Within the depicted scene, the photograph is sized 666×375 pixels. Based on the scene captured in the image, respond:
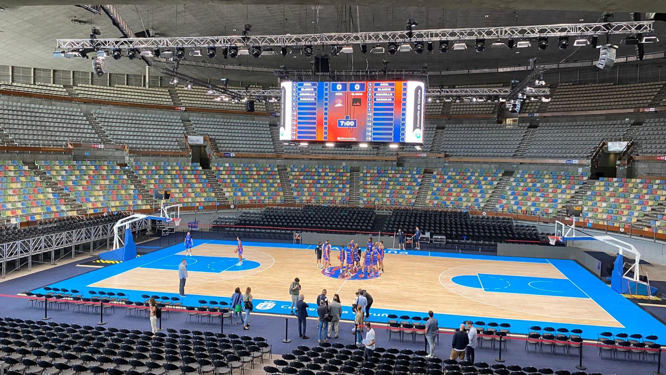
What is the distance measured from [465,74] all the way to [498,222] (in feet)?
48.8

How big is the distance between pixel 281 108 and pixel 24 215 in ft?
54.7

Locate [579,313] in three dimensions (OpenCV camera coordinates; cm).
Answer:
(920, 468, 1756)

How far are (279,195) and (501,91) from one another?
20390 mm

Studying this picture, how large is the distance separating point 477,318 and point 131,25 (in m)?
24.6

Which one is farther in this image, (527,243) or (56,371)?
(527,243)

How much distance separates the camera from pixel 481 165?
41.5m

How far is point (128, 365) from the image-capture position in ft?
37.8

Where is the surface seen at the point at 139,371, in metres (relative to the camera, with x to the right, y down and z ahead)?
(-4.50, 4.27, 10.93)

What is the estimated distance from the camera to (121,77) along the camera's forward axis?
4500cm

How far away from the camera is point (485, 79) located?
4362cm

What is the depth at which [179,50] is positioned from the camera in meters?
21.4

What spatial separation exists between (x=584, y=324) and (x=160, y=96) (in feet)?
132

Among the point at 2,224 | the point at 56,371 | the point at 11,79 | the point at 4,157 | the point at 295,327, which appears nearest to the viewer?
the point at 56,371

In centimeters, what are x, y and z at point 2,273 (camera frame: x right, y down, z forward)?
(-1508, 391, 2145)

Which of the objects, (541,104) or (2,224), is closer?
(2,224)

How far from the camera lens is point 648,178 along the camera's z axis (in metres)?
31.7

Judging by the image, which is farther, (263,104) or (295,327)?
(263,104)

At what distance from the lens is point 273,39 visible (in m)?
20.9

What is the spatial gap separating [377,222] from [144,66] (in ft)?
78.2

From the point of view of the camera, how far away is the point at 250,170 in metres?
43.6

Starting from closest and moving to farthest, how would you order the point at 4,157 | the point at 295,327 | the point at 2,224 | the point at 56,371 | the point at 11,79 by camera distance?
the point at 56,371 → the point at 295,327 → the point at 2,224 → the point at 4,157 → the point at 11,79

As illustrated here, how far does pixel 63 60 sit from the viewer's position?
36.9m
